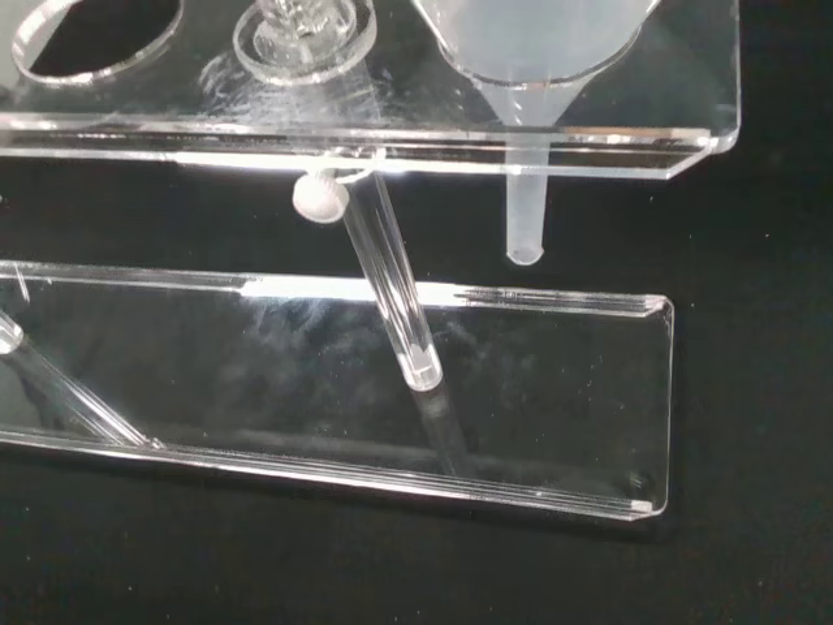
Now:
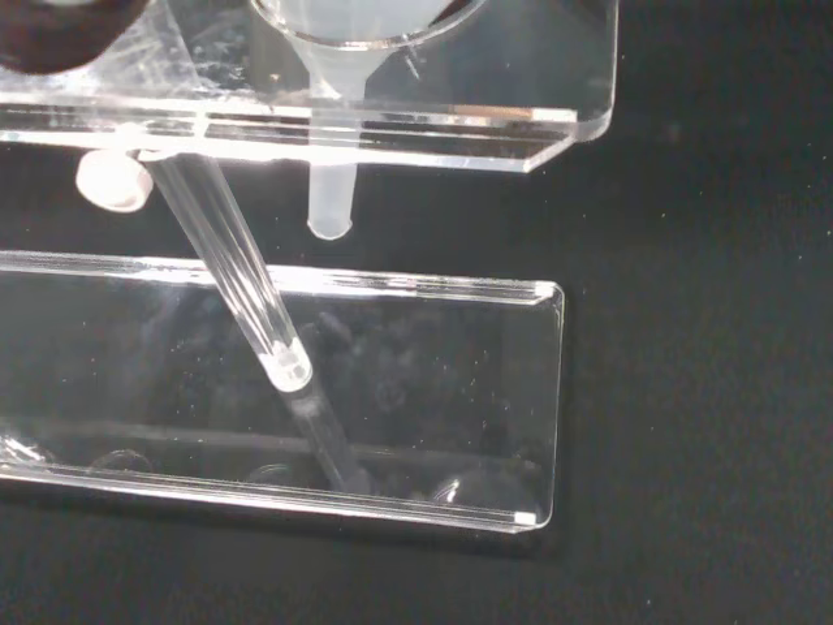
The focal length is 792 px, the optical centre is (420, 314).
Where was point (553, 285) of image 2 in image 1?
[663, 299]
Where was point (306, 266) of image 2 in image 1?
[433, 282]
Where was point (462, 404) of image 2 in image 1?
[579, 404]
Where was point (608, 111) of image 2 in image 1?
[736, 129]
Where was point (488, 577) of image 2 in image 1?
[607, 558]
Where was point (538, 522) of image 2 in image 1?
[654, 510]
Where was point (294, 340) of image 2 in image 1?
[429, 345]
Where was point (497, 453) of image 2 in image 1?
[613, 448]
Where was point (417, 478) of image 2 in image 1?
[540, 469]
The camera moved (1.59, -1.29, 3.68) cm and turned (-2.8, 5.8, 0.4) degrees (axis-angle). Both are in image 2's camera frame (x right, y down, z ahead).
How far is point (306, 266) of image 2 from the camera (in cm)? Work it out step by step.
Match in image 1: (433, 282)
Lens distortion: small
Corrected for the turn = (433, 282) rotated by (2.8, -5.8, -0.4) degrees = (352, 243)
Shift in x = 352 − 306 = 46 px
Pixels from centre = 352 − 420 = -68 px
Depth = (focal length × move right − pixels from centre × move ahead) / shift = (792 × 1.59 − (-68) × 3.68) / 46 = (1259.28 − (-250.24)) / 46 = 1509.52 / 46 = 32.8 cm
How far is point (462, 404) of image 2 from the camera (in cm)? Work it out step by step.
Match in image 1: (579, 404)
Lens distortion: small
Corrected for the turn = (579, 404) rotated by (2.8, -5.8, -0.4) degrees = (497, 363)
Shift in y = 363 − 404 = -41 px
Pixels from centre = 363 − 314 = 49 px
Depth = (focal length × move down − pixels from centre × move ahead) / shift = (792 × (-1.29) − 49 × 3.68) / (-41) = (-1021.68 − 180.32) / (-41) = -1202 / (-41) = 29.3 cm
